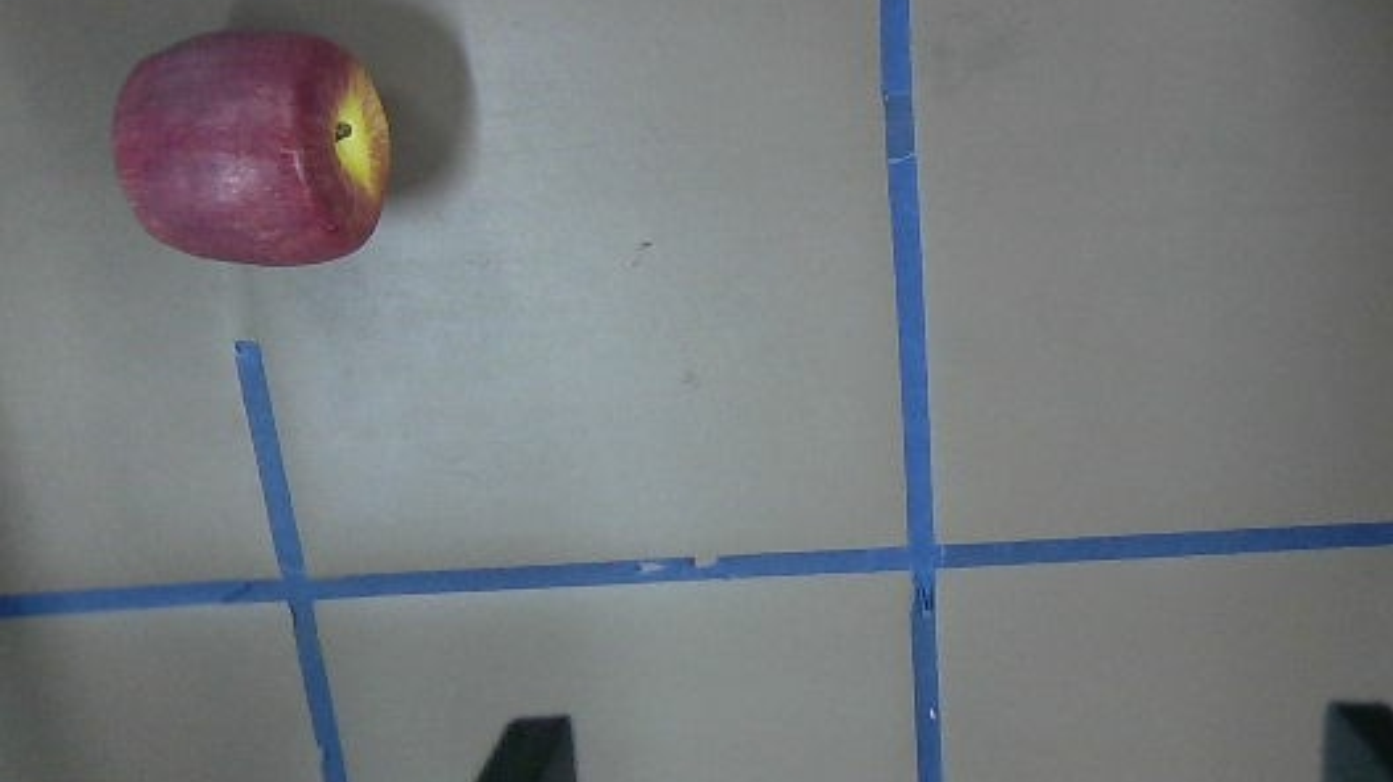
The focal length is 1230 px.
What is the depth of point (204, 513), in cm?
47.2
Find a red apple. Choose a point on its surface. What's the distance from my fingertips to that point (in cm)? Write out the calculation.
Where the fingertips would meet: at (941, 738), depth ≈ 16.0 cm
Red apple: at (249, 136), depth ≈ 36.8 cm
Ahead = object depth - fingertip depth = 36.8 - 16.0 = 20.8 cm
Right of the fingertips ≈ -19.2 cm
Down from the fingertips ≈ -10.6 cm
Straight-line distance = √(ahead² + right² + down²) = √(20.8² + (-19.2)² + (-10.6)²) = 30.2 cm
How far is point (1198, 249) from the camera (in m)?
0.44
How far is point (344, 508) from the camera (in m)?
0.47
